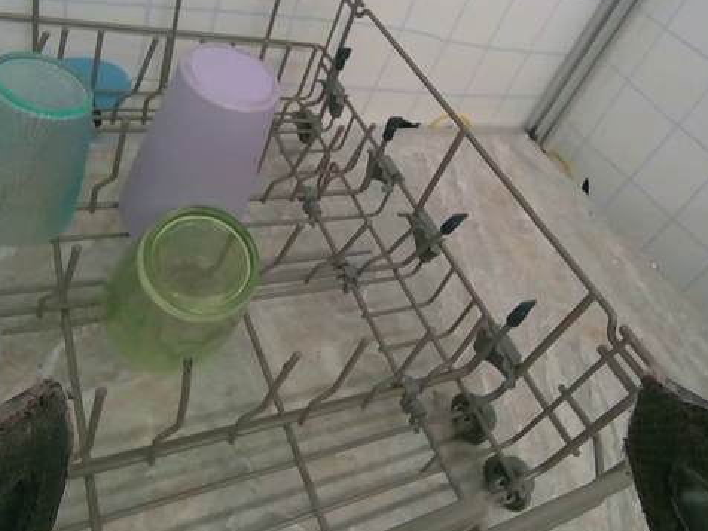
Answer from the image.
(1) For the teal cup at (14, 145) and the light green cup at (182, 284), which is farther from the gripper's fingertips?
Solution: teal cup
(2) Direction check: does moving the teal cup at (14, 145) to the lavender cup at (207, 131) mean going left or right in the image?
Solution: right
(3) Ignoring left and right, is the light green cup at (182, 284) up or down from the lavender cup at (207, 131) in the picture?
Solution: down
